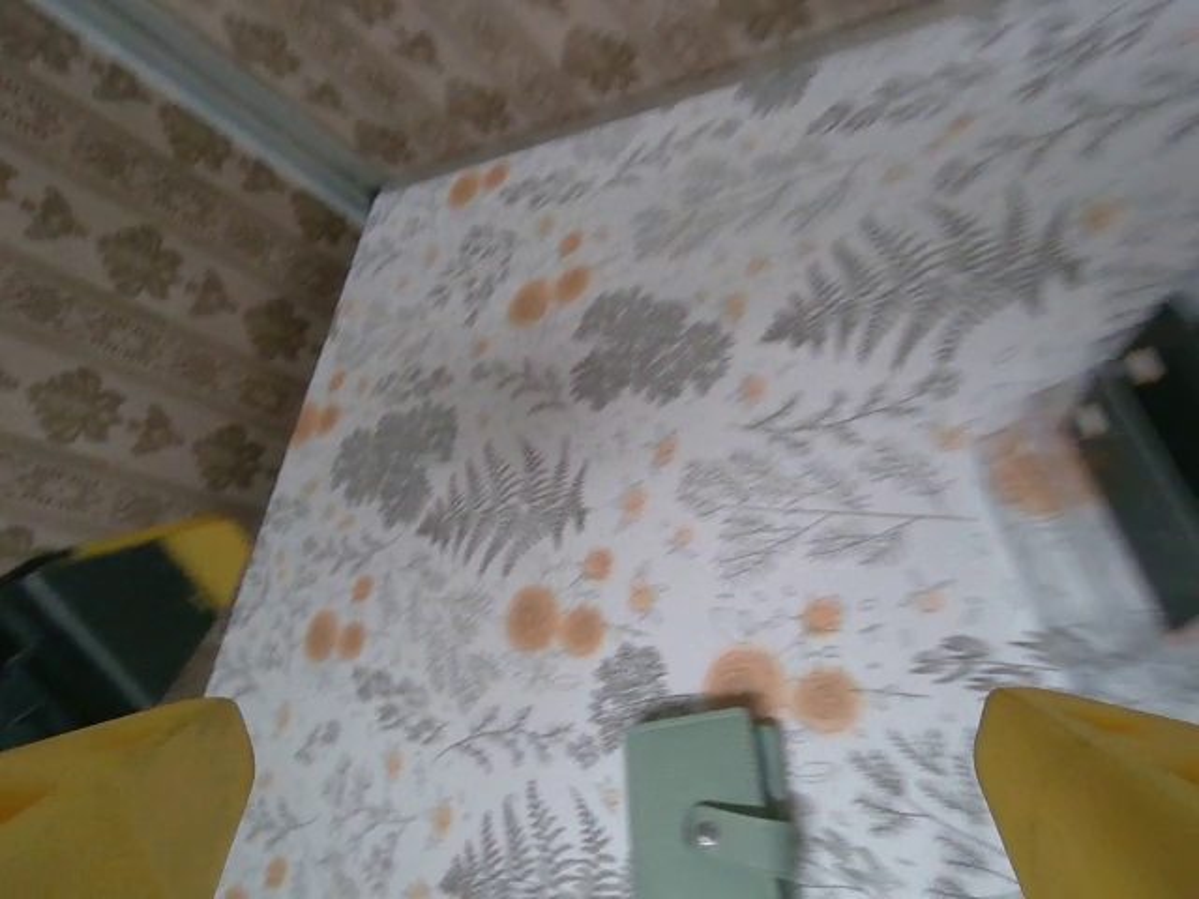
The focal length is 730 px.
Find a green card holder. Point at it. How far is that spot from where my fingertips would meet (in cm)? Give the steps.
Where the fingertips would meet: at (614, 727), depth ≈ 9.3 cm
Green card holder: at (709, 819), depth ≈ 32.8 cm
Ahead = object depth − fingertip depth = 32.8 − 9.3 = 23.5 cm
Right of the fingertips ≈ 4.6 cm
Down from the fingertips ≈ 13.2 cm
Distance = √(ahead² + right² + down²) = √(23.5² + 4.6² + 13.2²) = 27.3 cm
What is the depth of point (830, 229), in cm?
41.9
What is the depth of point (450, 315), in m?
0.61
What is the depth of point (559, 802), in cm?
39.8
